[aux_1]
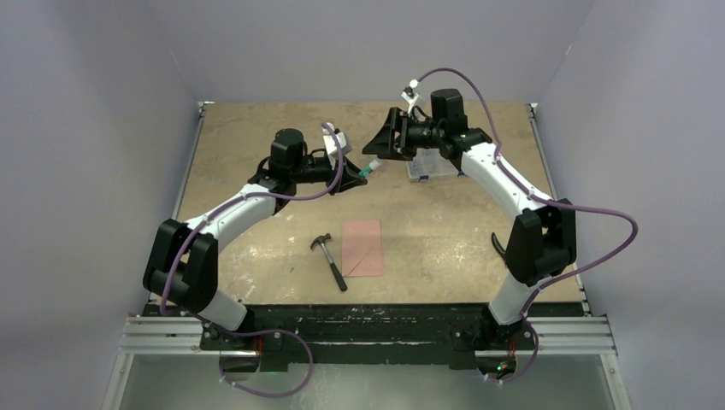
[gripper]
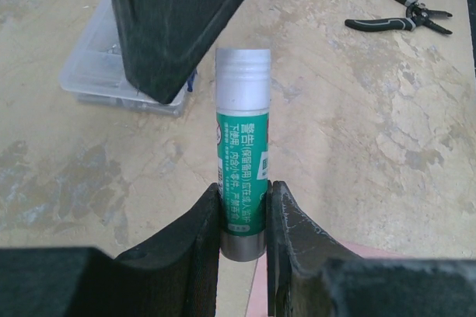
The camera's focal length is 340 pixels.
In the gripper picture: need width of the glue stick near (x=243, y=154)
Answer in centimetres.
1.8 centimeters
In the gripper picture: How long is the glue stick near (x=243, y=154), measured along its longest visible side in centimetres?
8.0 centimeters
